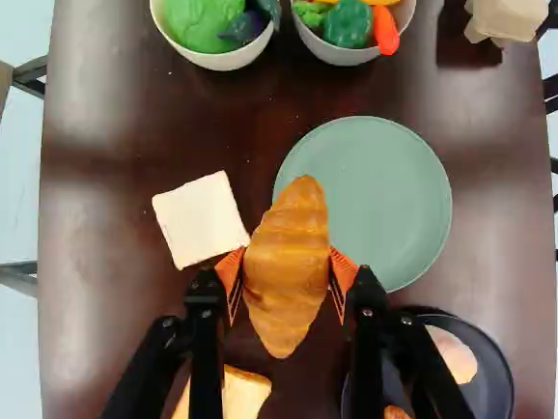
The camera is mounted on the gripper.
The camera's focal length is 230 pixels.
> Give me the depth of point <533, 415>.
12.4 inches
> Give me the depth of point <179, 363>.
4.6 inches
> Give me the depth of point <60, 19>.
14.5 inches
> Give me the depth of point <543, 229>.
13.2 inches
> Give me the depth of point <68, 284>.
13.3 inches
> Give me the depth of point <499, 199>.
13.4 inches
